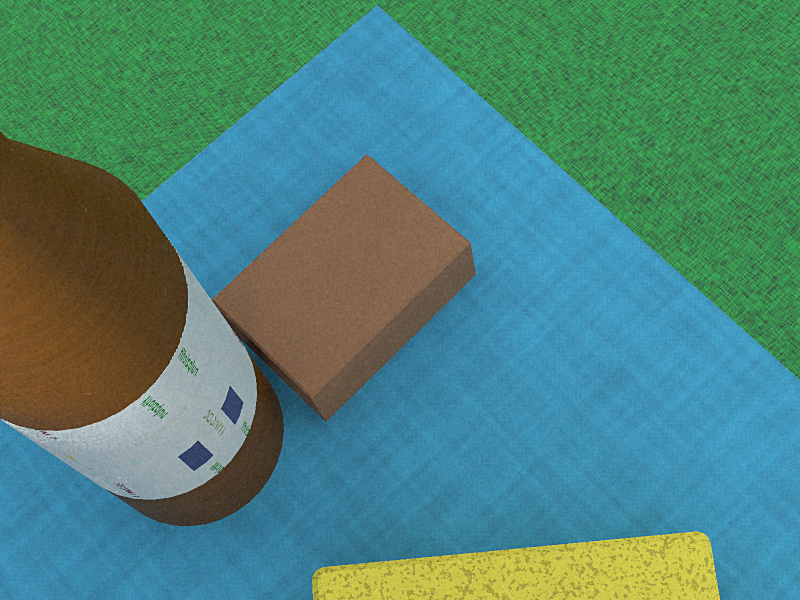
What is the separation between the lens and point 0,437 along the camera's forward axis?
0.423 m

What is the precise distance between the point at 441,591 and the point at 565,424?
0.241 feet

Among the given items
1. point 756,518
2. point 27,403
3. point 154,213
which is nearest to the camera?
point 27,403

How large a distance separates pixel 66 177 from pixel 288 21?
108.5cm

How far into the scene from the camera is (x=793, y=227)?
117.0 centimetres

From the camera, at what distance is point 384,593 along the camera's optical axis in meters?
0.361

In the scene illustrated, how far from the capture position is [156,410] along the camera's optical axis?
0.310 metres

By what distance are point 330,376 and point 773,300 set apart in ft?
2.755

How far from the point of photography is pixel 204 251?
440mm

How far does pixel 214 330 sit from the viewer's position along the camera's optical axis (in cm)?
33.1

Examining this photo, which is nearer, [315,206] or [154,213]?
[315,206]

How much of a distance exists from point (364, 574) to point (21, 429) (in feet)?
0.364

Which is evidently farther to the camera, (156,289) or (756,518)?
(756,518)

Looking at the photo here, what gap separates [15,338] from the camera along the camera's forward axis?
0.262 meters

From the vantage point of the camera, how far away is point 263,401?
385 mm

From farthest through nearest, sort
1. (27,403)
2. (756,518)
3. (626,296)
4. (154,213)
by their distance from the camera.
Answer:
(154,213)
(626,296)
(756,518)
(27,403)

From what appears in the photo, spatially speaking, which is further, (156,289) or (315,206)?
(315,206)

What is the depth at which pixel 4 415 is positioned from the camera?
11.47 inches

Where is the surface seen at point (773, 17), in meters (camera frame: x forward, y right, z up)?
(1.252, 0.368, 0.279)

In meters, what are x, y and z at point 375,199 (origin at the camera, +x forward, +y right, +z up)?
(0.408, -0.008, 0.032)

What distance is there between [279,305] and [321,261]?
1.9cm

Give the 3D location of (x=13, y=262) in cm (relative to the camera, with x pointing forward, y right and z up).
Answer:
(24.9, -7.6, 0.7)

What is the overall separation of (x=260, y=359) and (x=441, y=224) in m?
0.077
